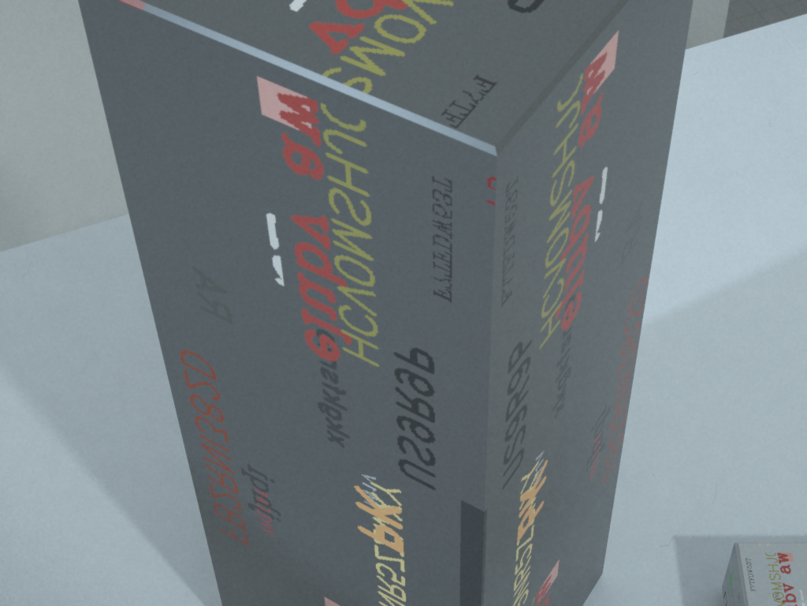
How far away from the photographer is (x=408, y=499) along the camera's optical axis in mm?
278

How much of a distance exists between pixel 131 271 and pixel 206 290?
0.21 m

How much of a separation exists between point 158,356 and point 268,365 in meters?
0.18

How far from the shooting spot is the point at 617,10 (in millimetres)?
217

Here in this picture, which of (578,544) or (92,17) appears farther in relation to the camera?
(578,544)

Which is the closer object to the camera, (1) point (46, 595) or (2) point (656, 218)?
(2) point (656, 218)

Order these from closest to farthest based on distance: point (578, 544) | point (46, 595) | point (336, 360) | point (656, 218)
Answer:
point (336, 360), point (656, 218), point (578, 544), point (46, 595)

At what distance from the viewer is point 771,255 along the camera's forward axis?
469mm

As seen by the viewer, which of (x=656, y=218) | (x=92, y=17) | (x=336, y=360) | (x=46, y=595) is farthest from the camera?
(x=46, y=595)

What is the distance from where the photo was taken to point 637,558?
0.40m

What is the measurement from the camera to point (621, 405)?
1.078ft

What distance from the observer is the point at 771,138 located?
50.4 cm

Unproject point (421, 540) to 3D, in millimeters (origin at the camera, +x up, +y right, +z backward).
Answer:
(-47, 4, -287)

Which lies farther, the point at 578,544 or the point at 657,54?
the point at 578,544

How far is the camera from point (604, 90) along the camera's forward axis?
22.6 cm

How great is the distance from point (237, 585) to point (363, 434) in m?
0.10

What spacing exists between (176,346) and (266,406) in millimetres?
22

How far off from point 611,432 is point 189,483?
14.0cm

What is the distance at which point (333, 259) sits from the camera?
9.33 inches

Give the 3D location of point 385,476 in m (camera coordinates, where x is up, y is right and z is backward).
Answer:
(-0.033, -0.003, -0.277)

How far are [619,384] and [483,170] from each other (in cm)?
12.8

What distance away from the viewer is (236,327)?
27.0cm

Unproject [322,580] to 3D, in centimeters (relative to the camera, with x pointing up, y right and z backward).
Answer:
(-6.2, -1.8, -32.7)
